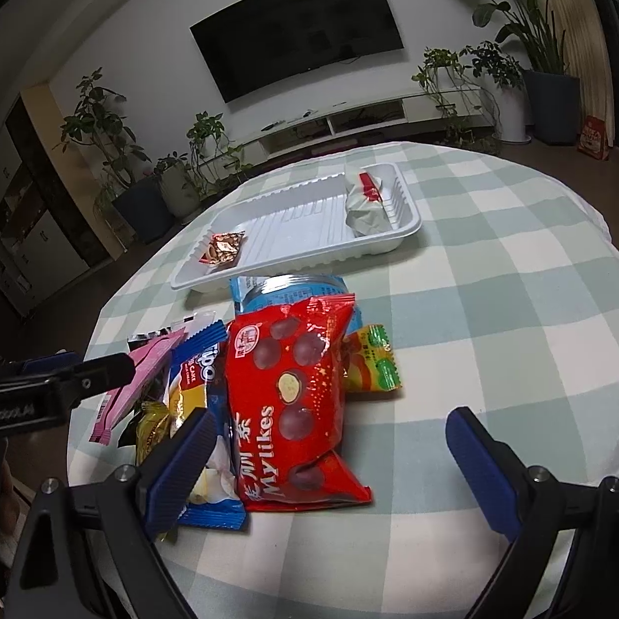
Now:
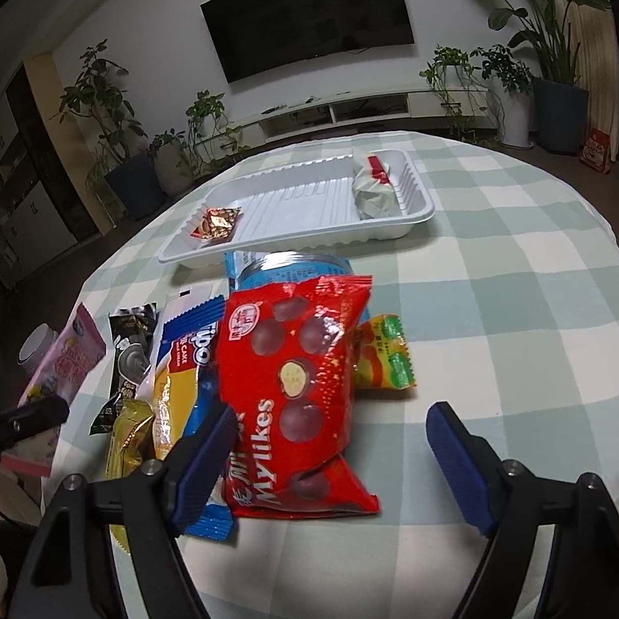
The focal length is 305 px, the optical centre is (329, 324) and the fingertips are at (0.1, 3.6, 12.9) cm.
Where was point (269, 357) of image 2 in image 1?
[269, 370]
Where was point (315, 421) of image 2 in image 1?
[308, 422]
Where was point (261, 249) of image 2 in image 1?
[263, 273]
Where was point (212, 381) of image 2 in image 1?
[219, 394]
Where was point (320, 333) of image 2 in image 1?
[310, 347]
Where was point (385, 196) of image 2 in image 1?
[374, 213]
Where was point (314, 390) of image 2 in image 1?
[306, 396]
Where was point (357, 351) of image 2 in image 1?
[347, 359]
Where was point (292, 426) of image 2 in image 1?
[289, 427]
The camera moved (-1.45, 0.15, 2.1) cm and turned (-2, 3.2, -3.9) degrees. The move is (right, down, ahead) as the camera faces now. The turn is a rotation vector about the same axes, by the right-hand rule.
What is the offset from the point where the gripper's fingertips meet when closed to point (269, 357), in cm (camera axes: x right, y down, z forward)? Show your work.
Match in image 1: (269, 370)
Lens distortion: small
With the camera's turn undone = (269, 370) rotated by (2, -3.2, 3.9) degrees = (249, 355)
Parallax in x = 249 - 269 = -20 px
Pixels from centre = 249 - 329 = -80 px
Depth = (focal length * move right - pixels from centre * move ahead) / parallax = (305 * (-1.45) - (-80) * 2.1) / (-20) = (-442.25 - (-168)) / (-20) = -274.25 / (-20) = 13.7 cm
Right of the camera = (x - centre x) * depth / focal length = (269 - 329) * 13.7 / 305 = -2.7 cm
Down from the camera = (y - centre y) * depth / focal length = (357 - 324) * 13.7 / 305 = 1.5 cm
From the fingertips = (right, down, depth) - fingertips = (-2.7, 1.5, 13.7) - (0.1, 3.6, 12.9) = (-2.8, -2.1, 0.8) cm
Between the fingers? no
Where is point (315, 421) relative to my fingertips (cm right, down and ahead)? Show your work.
Match in image 1: (308, 422)
Lens distortion: small
With the camera's turn undone = (308, 422) rotated by (2, -3.2, 3.9) degrees = (285, 409)
Parallax in x = 285 - 315 = -30 px
Pixels from centre = 285 - 329 = -44 px
Depth = (focal length * move right - pixels from centre * move ahead) / parallax = (305 * (-1.45) - (-44) * 2.1) / (-30) = (-442.25 - (-92.4)) / (-30) = -349.85 / (-30) = 11.7 cm
Right of the camera = (x - centre x) * depth / focal length = (315 - 329) * 11.7 / 305 = -0.5 cm
Down from the camera = (y - centre y) * depth / focal length = (421 - 324) * 11.7 / 305 = 3.7 cm
From the fingertips = (right, down, depth) - fingertips = (-0.5, 3.7, 11.7) - (0.1, 3.6, 12.9) = (-0.6, 0.1, -1.2) cm
Between the fingers? yes
